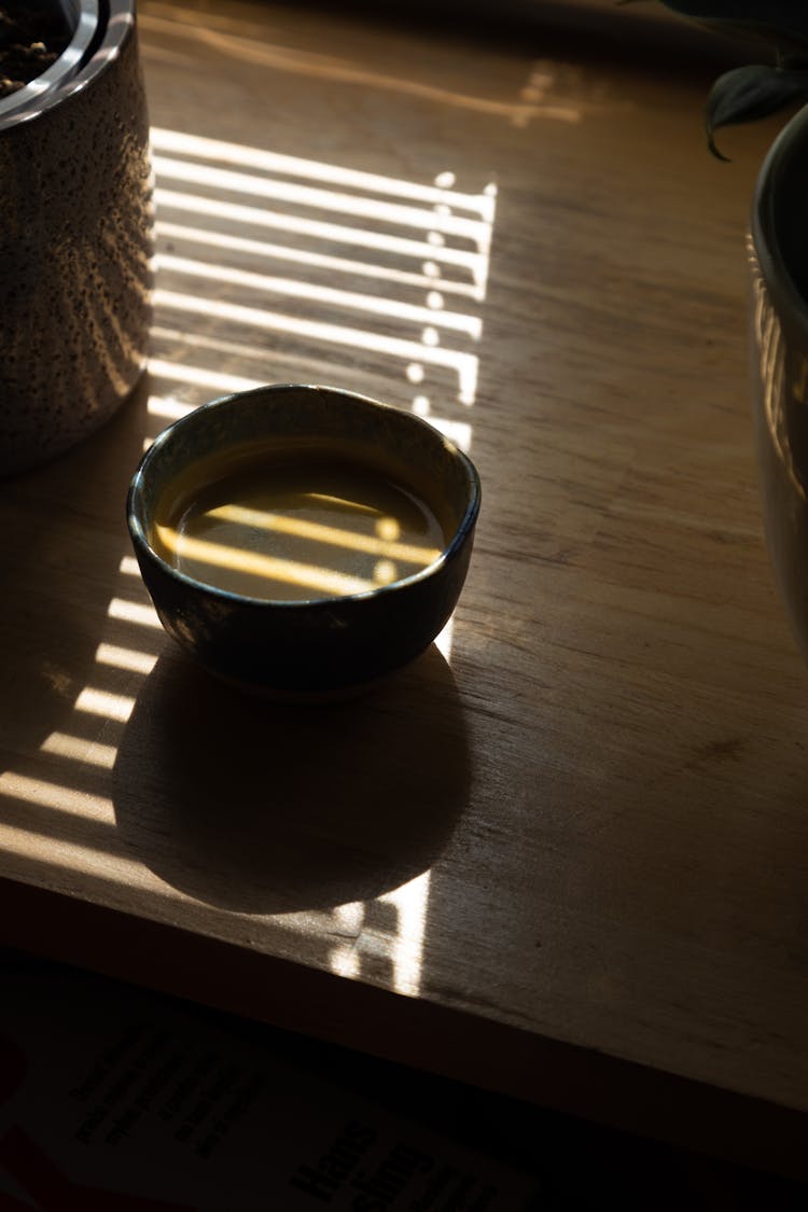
direct distance the point at x=479, y=393–the bowl rim at x=298, y=601 (centimeters):
16
the small glazed bowl at x=311, y=622 distance to camera (centimeters):
56
distance from camera to the yellow liquid (centimeters):
61
camera depth of the bowl rim at x=298, y=601 (centimeters):
56
spatial distance the yellow liquid at x=298, y=531 to the small glazed bowl at x=311, y=622 (centimeters):
5
